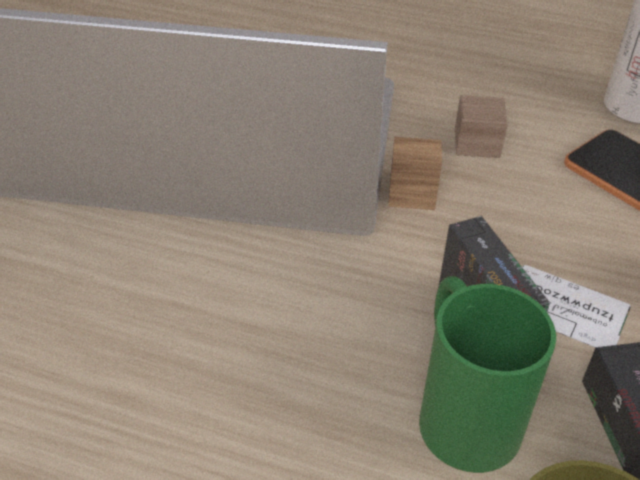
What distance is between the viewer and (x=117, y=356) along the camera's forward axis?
579mm

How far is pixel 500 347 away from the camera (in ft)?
1.726

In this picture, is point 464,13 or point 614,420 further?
point 464,13

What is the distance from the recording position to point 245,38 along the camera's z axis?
0.499 meters

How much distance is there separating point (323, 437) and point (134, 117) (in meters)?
0.259

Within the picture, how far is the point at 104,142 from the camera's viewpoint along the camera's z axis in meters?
0.611

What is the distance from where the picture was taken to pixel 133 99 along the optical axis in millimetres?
563

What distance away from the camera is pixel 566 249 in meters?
0.664

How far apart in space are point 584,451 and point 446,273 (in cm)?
15.3

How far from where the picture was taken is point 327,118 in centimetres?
55.1

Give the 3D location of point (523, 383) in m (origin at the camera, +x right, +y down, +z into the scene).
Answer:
(0.114, 0.080, 0.454)

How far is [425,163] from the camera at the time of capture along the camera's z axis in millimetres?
662

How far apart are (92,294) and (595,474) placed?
0.379 meters

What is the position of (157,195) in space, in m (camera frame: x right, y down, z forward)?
(-0.132, -0.036, 0.662)

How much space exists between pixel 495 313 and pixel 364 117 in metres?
0.155

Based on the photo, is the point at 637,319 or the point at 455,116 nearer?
the point at 637,319

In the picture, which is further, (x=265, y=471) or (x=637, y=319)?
(x=637, y=319)
